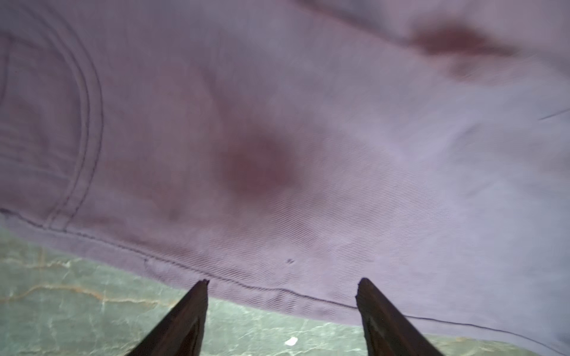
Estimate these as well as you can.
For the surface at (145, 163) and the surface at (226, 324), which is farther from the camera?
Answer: That would be the surface at (226, 324).
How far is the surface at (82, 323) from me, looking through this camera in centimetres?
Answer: Maybe 13.3 centimeters.
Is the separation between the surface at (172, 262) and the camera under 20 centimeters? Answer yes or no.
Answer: Yes
